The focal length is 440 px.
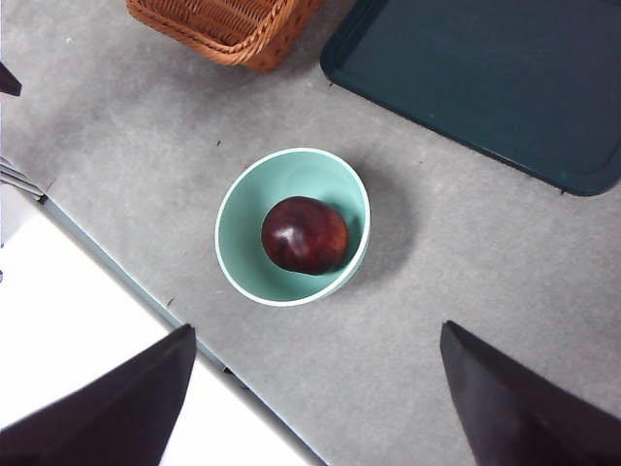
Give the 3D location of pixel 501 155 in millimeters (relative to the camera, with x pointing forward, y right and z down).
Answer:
(327, 136, -57)

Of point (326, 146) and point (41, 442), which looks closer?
point (41, 442)

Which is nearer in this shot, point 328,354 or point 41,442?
point 41,442

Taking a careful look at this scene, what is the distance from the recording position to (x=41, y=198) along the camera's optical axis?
1.638 feet

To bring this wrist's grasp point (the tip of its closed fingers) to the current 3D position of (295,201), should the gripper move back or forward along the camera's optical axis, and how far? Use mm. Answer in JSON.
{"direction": "forward", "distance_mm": 196}

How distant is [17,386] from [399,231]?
1.287 feet

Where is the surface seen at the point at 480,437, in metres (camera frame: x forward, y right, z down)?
(0.099, 0.037, 0.047)

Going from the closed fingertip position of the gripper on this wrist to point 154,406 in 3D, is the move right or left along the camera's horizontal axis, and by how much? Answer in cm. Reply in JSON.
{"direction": "left", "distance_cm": 3.7}

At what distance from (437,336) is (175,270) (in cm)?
23.7

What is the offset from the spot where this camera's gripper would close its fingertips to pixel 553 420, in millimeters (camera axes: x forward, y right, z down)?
(-49, 39, 2)

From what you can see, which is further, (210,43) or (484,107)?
(210,43)

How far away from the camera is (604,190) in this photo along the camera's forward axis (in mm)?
300

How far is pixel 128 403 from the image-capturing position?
0.285 feet

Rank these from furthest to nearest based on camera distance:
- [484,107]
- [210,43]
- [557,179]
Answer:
[210,43] > [484,107] > [557,179]

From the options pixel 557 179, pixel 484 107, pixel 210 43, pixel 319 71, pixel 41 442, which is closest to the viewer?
pixel 41 442

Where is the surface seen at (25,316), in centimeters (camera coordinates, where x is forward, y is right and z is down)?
(44.6, -29.7, 8.6)

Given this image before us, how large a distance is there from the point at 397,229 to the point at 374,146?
0.078 meters

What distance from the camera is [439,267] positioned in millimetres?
325

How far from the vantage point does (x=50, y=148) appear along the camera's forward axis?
509mm

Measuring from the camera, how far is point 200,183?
1.389ft

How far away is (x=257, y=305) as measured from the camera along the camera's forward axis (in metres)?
0.365

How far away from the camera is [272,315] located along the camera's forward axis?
1.177 ft

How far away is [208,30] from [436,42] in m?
0.241

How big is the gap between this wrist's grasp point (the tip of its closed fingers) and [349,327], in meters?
0.217

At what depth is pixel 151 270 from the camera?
0.411m

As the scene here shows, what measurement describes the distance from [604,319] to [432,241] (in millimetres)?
120

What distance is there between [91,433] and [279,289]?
10.02 inches
